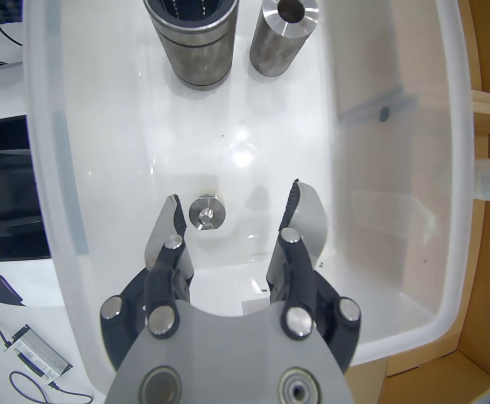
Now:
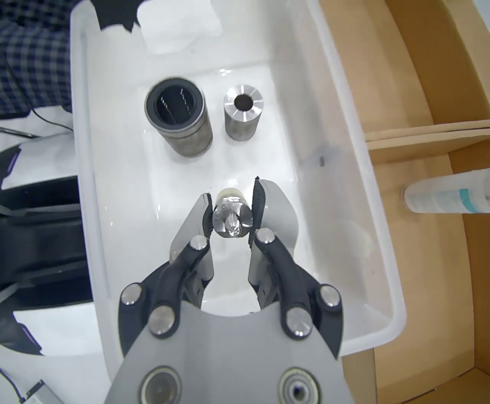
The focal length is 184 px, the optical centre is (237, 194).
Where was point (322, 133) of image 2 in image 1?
[395, 75]
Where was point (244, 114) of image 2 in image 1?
[289, 27]
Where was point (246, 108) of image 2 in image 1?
[293, 19]
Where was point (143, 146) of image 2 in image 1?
[134, 67]
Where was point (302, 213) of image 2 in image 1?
[330, 180]
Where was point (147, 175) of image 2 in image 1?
[138, 110]
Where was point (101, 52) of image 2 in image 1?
out of view
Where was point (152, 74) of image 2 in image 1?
out of view
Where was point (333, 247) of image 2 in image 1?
[367, 224]
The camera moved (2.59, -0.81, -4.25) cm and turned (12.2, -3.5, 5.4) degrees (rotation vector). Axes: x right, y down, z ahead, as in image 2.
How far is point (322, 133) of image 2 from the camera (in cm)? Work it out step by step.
In image 1: (395, 75)
Lens distortion: too large to triangulate
Depth by eye: about 15.5 cm
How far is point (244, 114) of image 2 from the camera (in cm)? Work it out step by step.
In image 1: (289, 27)
Lens distortion: too large to triangulate
Depth by eye: about 17.1 cm
